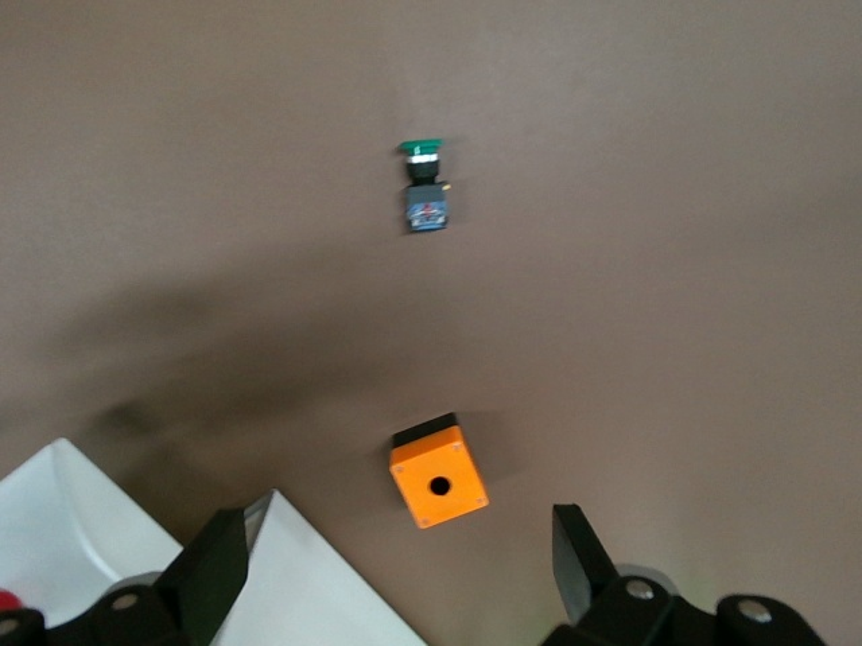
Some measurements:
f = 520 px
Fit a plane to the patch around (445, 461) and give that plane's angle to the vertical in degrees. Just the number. 89
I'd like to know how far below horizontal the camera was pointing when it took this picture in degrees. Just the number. 74
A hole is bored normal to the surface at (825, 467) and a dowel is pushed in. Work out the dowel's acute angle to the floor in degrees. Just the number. 90
